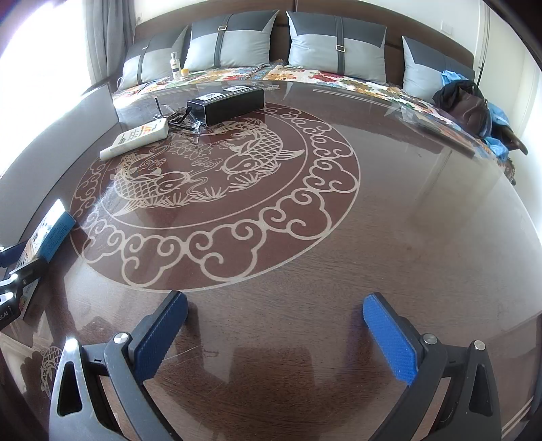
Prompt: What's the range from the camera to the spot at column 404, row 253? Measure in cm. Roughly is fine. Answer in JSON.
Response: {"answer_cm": 14}

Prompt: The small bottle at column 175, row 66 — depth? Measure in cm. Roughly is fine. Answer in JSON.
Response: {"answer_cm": 75}

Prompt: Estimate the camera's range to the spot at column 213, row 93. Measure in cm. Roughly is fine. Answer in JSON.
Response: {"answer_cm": 25}

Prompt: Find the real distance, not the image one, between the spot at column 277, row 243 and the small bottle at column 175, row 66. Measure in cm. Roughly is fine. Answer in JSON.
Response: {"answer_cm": 120}

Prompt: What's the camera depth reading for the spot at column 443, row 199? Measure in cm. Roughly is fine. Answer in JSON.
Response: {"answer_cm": 18}

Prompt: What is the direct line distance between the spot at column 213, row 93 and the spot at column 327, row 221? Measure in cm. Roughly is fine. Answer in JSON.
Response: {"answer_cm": 25}

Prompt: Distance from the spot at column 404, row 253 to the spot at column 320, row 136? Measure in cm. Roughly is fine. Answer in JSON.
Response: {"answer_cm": 17}

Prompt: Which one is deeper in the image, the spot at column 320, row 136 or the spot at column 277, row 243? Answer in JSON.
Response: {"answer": "spot at column 320, row 136"}

